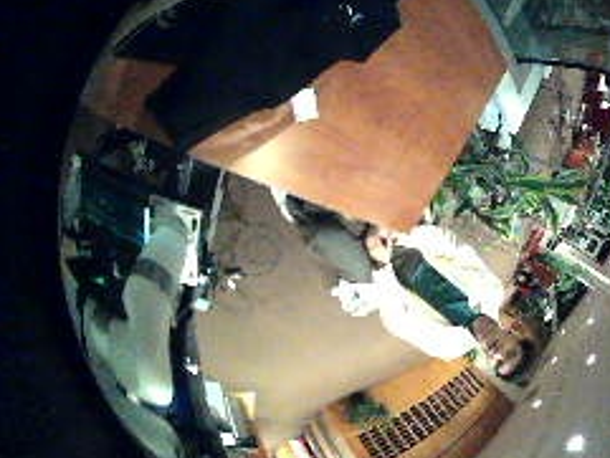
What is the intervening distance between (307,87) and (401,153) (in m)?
0.220

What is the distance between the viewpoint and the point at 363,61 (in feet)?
0.807

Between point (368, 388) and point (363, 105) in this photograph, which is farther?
point (368, 388)

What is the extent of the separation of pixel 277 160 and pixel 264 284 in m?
1.261

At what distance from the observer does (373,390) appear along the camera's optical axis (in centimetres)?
336.4

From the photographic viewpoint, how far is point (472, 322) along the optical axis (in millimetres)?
507

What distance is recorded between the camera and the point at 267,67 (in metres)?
0.244

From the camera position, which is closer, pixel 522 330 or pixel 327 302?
pixel 327 302

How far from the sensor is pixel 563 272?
1.319 m

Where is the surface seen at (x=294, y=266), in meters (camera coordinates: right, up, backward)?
(-0.079, -0.266, -1.419)

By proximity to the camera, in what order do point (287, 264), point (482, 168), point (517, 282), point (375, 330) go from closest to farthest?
point (482, 168) < point (287, 264) < point (375, 330) < point (517, 282)

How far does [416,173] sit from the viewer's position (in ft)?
1.188

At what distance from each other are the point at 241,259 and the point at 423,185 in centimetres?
120.8

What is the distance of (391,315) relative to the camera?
0.701 m

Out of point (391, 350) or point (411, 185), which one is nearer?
point (411, 185)

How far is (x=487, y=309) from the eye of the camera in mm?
487

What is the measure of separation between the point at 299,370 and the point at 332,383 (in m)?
0.960

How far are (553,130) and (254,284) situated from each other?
461.7 centimetres

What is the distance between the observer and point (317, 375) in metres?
2.392

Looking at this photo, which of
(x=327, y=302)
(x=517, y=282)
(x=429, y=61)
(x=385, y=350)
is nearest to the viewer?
(x=429, y=61)

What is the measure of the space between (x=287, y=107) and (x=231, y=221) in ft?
3.291

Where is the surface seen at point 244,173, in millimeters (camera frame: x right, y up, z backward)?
(-105, 88, -327)

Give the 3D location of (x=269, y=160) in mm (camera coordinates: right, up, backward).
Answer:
(-64, 109, -322)
